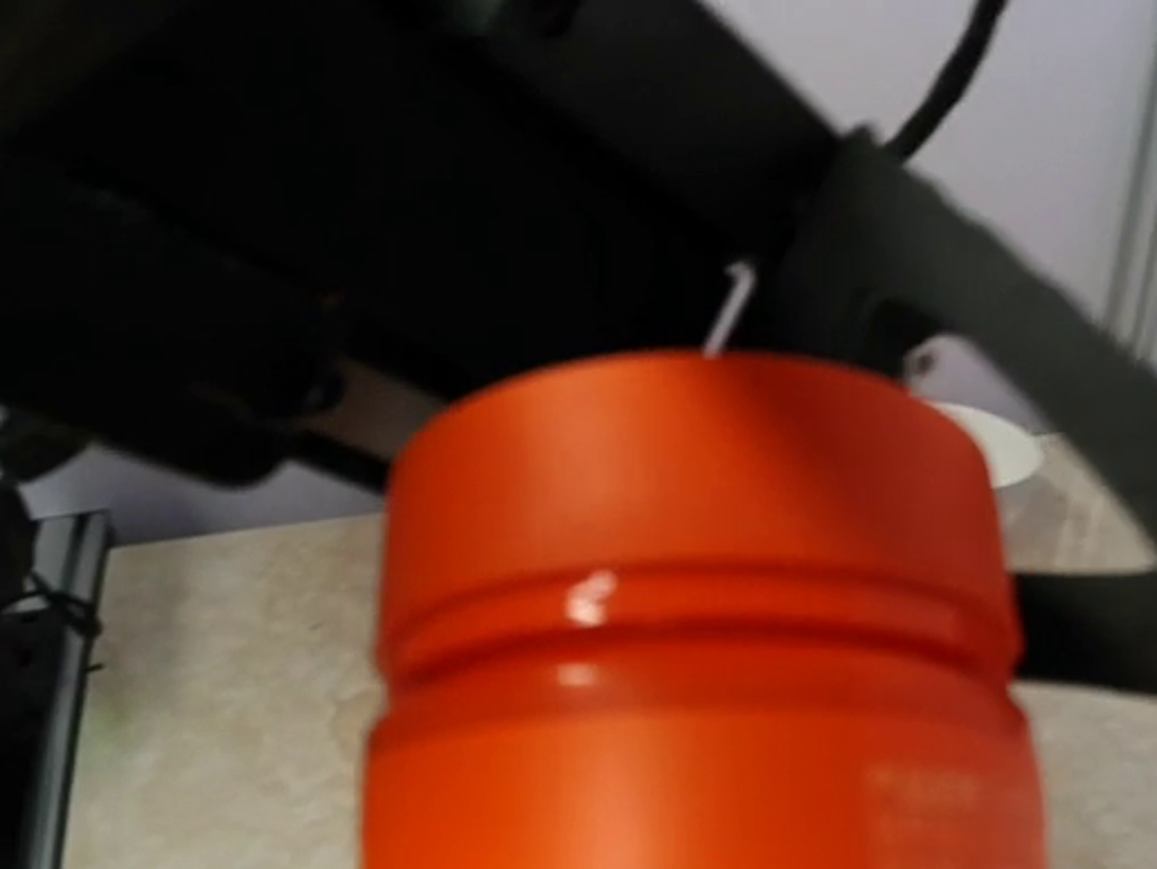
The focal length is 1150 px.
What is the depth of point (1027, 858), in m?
0.072
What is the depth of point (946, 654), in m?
0.074
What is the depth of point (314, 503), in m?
0.698
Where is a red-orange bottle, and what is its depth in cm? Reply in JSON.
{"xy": [707, 822], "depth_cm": 6.1}
